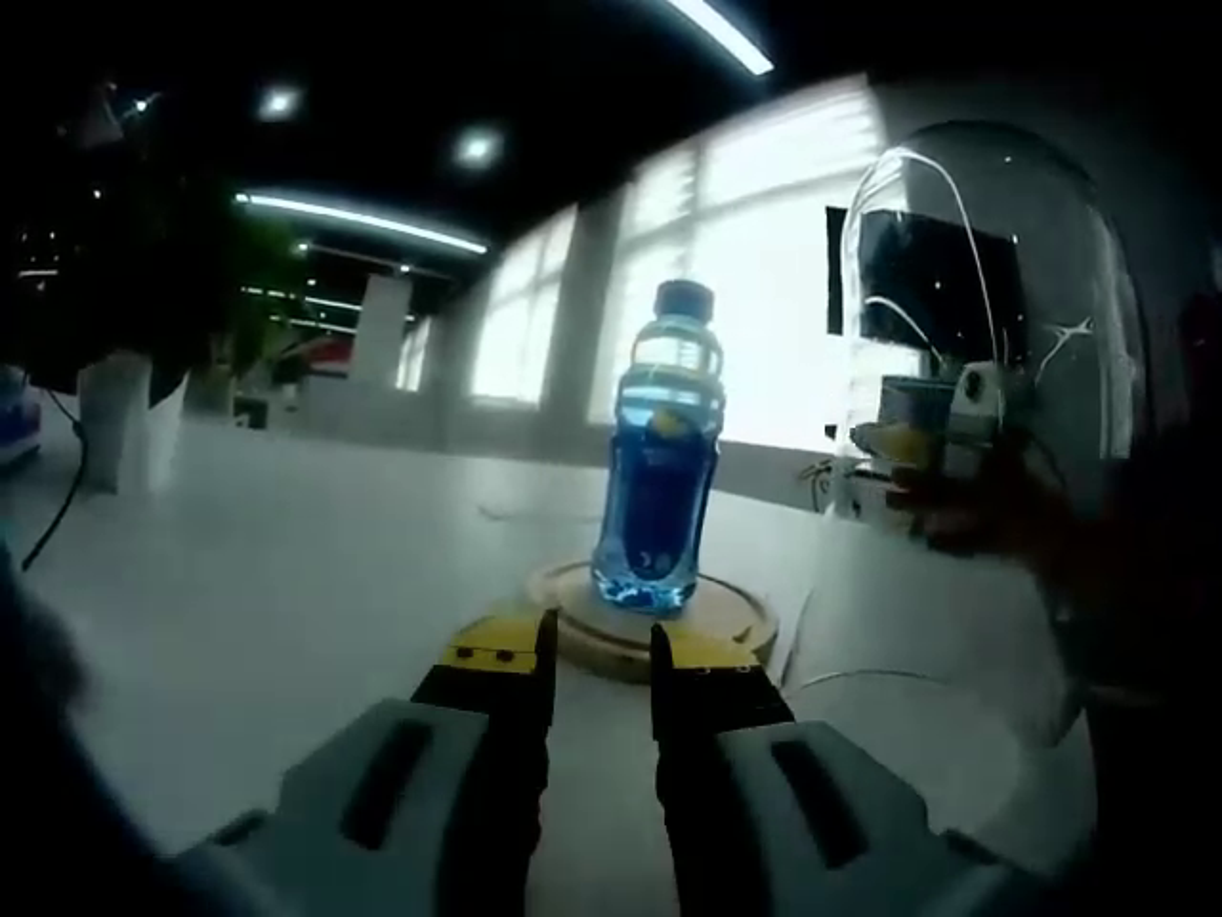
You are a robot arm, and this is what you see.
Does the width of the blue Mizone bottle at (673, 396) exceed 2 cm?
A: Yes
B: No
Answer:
A: Yes
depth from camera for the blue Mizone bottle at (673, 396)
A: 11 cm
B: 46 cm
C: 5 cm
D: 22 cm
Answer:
D: 22 cm
